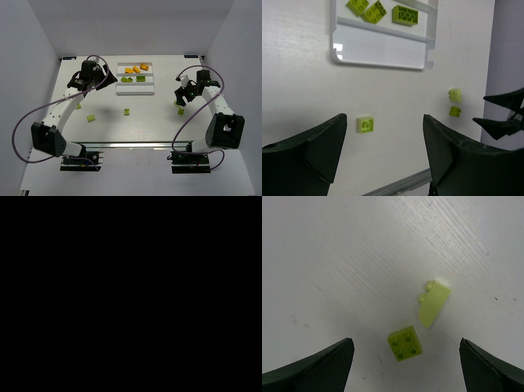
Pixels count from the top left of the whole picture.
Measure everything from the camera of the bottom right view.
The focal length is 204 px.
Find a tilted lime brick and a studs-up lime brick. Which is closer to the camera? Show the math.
Tilted lime brick: at (434, 302), depth ~ 20.8 cm
Studs-up lime brick: at (405, 343), depth ~ 23.3 cm
Comparison: 20.8 < 23.3
Answer: tilted lime brick
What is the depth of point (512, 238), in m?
0.217
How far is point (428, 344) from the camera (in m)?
0.254
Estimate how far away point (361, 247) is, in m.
0.227
